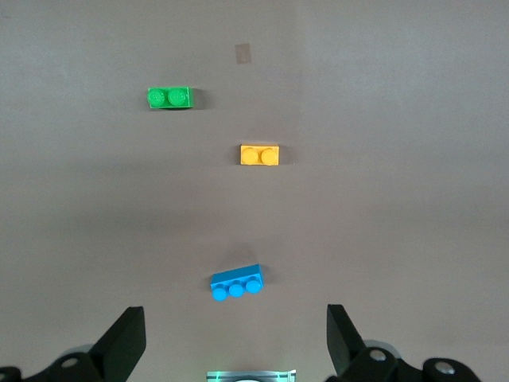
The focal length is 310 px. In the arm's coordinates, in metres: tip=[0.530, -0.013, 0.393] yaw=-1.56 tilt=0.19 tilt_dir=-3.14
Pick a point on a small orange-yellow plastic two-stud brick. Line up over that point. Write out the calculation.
Small orange-yellow plastic two-stud brick: pixel (253, 154)
Spot straight below the gripper: (250, 166)
Gap right in the picture ≈ 0.005 m
Gap up in the picture ≈ 0.029 m
Picture right, in the arm's axes = (cos(yaw), sin(yaw)) = (cos(-1.56), sin(-1.56)) = (0.011, -1.000)
Picture up, in the arm's axes = (-sin(yaw), cos(yaw)) = (1.000, 0.011)
Move = gap right * picture right + gap up * picture up = 0.005 * (0.011, -1.000) + 0.029 * (1.000, 0.011) = (0.029, -0.005) m
Target = tip + move = (0.530, -0.013) + (0.029, -0.005) = (0.559, -0.018) m
Length of the move = sqrt(0.029^2 + (-0.005)^2) = 0.029 m
Already lined up (within 0.02 m)? 0.029 >= 0.02, so no
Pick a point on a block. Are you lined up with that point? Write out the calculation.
Block: pixel (232, 282)
Spot straight below the gripper: (250, 166)
Gap right in the picture ≈ -0.038 m
Gap up in the picture ≈ -0.209 m
Picture right, in the arm's axes = (cos(yaw), sin(yaw)) = (cos(-1.56), sin(-1.56)) = (0.011, -1.000)
Picture up, in the arm's axes = (-sin(yaw), cos(yaw)) = (1.000, 0.011)
Move = gap right * picture right + gap up * picture up = -0.038 * (0.011, -1.000) + (-0.209) * (1.000, 0.011) = (-0.209, 0.036) m
Target = tip + move = (0.530, -0.013) + (-0.209, 0.036) = (0.321, 0.023) m
Length of the move = sqrt((-0.209)^2 + 0.036^2) = 0.212 m
Lined up (within 0.02 m)? 0.212 >= 0.02, so no
